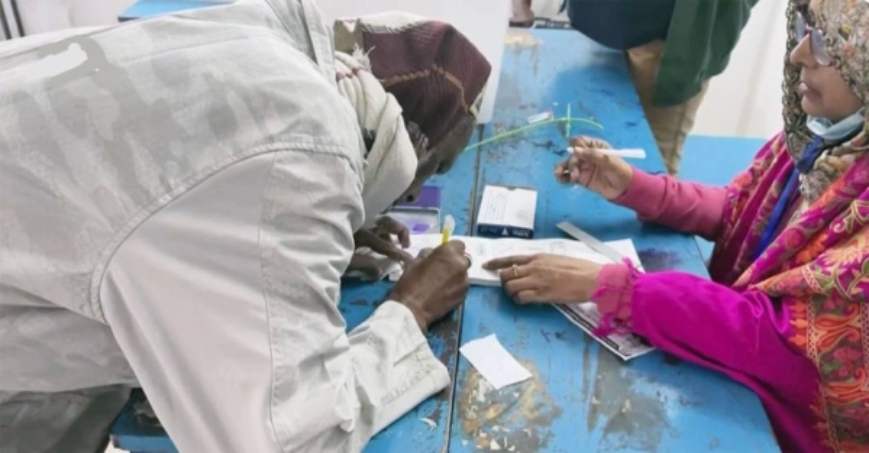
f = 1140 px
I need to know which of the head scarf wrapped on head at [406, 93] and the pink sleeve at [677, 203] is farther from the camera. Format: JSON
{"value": "pink sleeve"}
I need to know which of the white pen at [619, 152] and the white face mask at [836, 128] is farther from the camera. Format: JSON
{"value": "white pen"}
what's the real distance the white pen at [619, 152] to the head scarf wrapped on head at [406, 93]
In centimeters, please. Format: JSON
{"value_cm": 63.0}
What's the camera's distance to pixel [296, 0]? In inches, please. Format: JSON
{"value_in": 55.8}
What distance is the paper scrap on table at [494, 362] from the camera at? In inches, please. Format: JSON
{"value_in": 61.6}
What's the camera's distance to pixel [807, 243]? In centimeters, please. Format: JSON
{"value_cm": 165.7}
